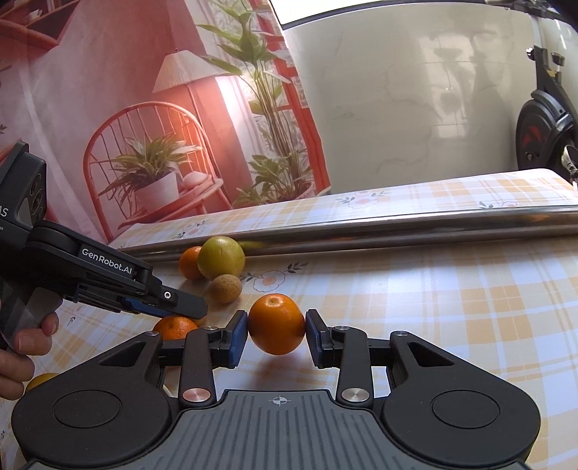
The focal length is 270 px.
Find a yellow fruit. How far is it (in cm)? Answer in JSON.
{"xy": [221, 255], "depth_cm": 24.6}
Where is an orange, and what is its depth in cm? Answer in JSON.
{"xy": [275, 325], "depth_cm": 12.9}
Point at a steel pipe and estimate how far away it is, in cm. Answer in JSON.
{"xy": [342, 239], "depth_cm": 23.5}
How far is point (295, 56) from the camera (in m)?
1.009
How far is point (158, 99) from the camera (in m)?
0.668
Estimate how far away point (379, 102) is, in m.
1.022
